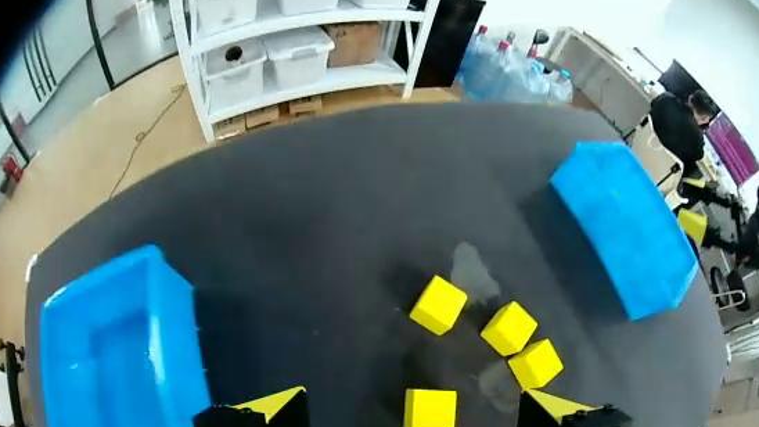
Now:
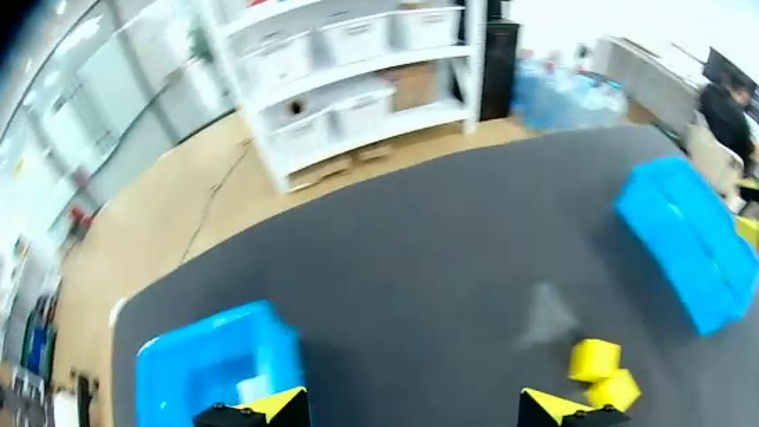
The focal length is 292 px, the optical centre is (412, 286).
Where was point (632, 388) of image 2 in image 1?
[554, 362]
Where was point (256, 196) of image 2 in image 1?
[182, 143]
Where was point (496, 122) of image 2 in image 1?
[435, 90]
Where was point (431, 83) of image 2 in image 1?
[375, 44]
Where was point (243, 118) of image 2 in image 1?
[180, 62]
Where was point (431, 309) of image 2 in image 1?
[341, 264]
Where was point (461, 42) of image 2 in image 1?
[415, 7]
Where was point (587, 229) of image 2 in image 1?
[517, 198]
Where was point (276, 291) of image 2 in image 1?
[183, 239]
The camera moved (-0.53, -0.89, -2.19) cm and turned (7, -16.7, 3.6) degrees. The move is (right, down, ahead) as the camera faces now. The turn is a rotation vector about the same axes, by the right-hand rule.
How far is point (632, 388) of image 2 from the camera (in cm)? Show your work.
In image 1: (554, 362)
Lens distortion: too large to triangulate
Depth ≈ 19.1 cm
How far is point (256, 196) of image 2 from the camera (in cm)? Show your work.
In image 1: (182, 143)
Lens distortion: too large to triangulate
Depth ≈ 139.5 cm
